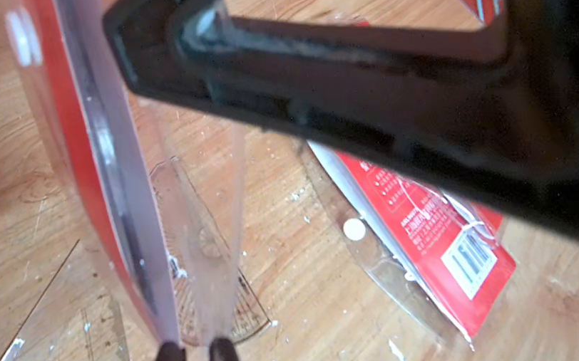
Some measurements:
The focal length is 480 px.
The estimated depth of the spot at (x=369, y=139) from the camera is 8.0 cm.
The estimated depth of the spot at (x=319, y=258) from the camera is 30.5 cm.
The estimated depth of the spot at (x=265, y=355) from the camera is 26.8 cm.
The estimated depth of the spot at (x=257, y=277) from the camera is 28.1 cm.
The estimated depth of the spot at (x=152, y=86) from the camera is 8.1 cm.
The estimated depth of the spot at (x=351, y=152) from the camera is 8.1 cm.
